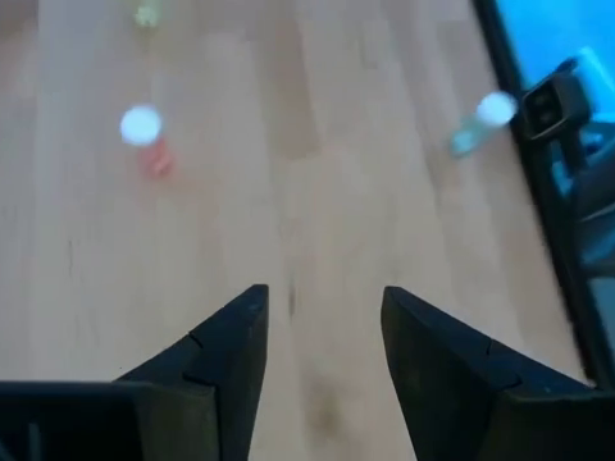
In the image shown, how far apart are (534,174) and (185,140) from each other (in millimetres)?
322

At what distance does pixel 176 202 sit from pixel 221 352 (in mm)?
288

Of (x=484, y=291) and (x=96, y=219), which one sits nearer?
(x=96, y=219)

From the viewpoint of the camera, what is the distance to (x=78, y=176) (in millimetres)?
328

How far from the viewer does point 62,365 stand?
0.945 ft

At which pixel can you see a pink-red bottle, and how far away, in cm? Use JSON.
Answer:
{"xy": [141, 128], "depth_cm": 28.5}

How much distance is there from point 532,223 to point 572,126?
9.0 centimetres

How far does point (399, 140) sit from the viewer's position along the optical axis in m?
0.39

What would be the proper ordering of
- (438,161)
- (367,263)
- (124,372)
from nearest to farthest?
1. (124,372)
2. (367,263)
3. (438,161)

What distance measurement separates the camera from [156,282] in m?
0.32

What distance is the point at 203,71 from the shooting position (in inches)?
14.75

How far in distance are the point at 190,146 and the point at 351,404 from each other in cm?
24.8

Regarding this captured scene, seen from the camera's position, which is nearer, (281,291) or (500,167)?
(281,291)

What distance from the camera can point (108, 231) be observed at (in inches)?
12.62

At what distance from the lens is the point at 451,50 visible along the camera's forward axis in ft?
1.42

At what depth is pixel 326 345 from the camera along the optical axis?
327mm

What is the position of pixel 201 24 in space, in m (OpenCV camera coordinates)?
(-0.101, -0.194, 0.387)

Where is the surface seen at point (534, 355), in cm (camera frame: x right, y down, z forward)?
(19.2, 10.6, 35.7)
